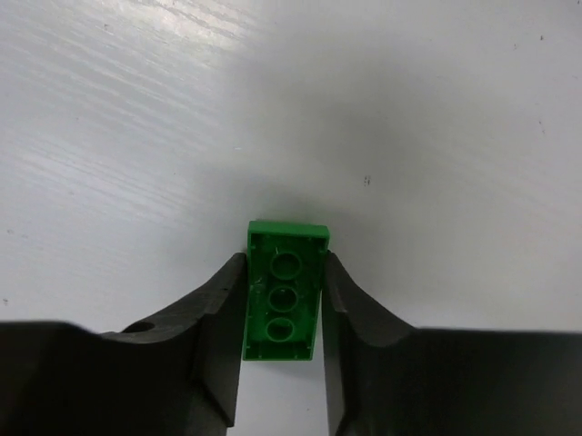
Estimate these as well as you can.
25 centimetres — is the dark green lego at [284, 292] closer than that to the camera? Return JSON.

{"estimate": true}

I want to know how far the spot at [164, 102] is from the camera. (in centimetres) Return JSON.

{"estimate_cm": 12.5}

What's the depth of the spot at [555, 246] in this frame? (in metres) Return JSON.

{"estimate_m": 0.162}

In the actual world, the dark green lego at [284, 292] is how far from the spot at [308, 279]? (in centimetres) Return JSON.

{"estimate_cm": 1.1}

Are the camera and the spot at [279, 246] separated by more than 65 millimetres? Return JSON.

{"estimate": true}

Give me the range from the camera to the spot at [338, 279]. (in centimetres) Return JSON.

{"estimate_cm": 11.0}

